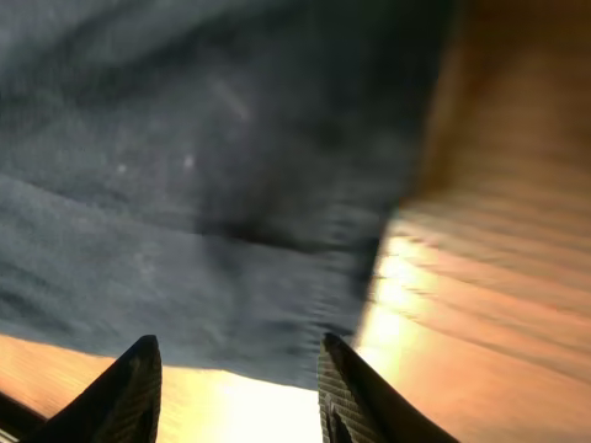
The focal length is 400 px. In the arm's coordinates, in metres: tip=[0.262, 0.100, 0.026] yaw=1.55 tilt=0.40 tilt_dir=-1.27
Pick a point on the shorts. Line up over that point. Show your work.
Shorts: at (156, 185)
Spot straight below the gripper: (290, 258)
Error right in the picture: about -0.049 m
Error up in the picture: about 0.018 m
Picture right, in the arm's axes = (cos(yaw), sin(yaw)) = (cos(1.55), sin(1.55)) = (0.021, 1.000)
Picture up, in the arm's axes = (-sin(yaw), cos(yaw)) = (-1.000, 0.021)
Move = error right * picture right + error up * picture up = -0.049 * (0.021, 1.000) + 0.018 * (-1.000, 0.021) = (-0.019, -0.049) m
Goal = tip + move = (0.262, 0.100) + (-0.019, -0.049) = (0.243, 0.051) m
Distance to move = sqrt((-0.019)^2 + (-0.049)^2) = 0.053 m
Lined up already (within 0.02 m)? 0.053 >= 0.02, so no
